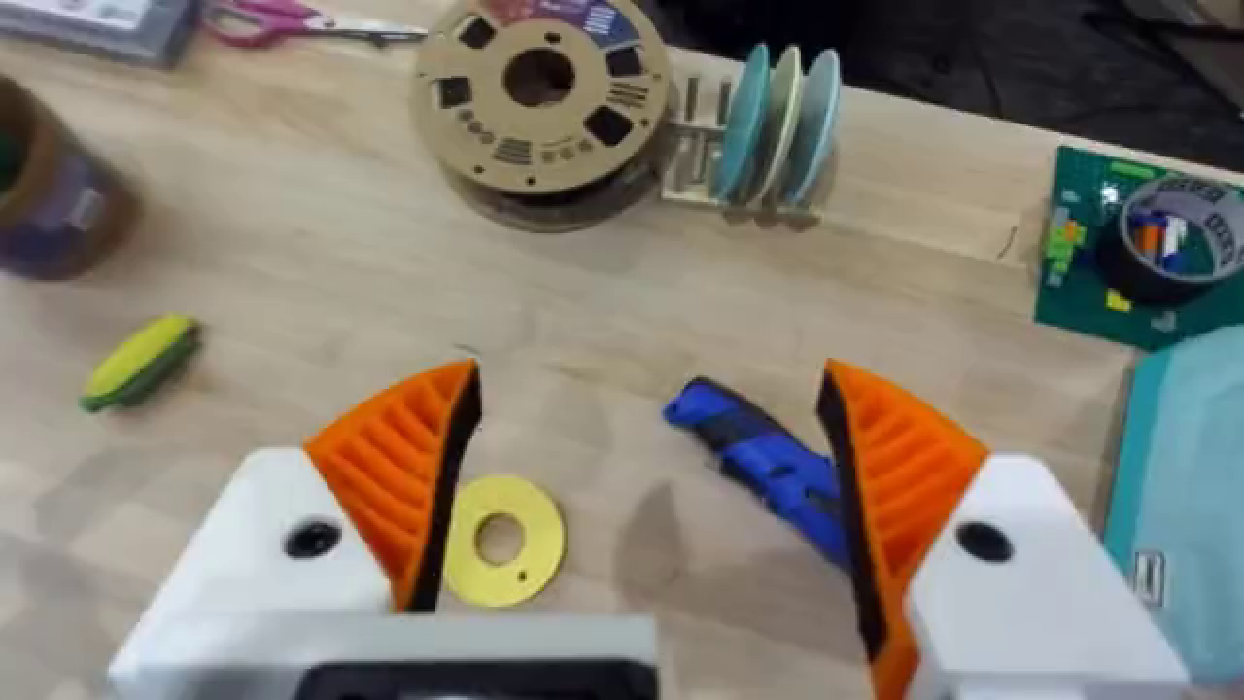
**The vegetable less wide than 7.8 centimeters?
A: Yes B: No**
A

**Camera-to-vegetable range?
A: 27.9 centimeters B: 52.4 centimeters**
B

